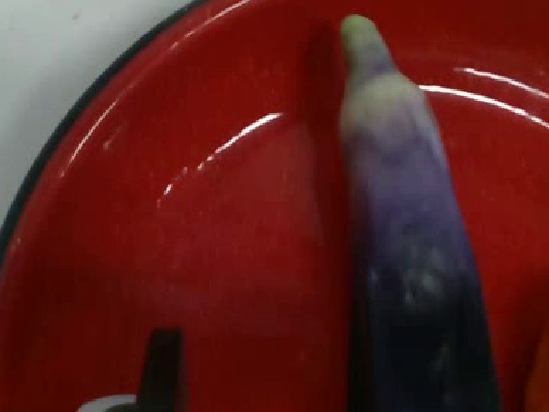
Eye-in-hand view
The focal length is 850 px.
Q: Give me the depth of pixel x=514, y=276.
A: About 10 in.
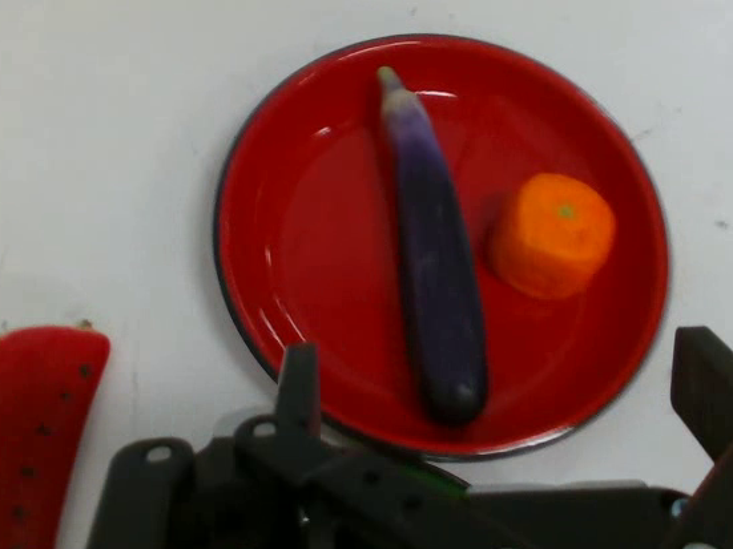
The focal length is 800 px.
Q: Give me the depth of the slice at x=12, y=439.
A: About 15 in.
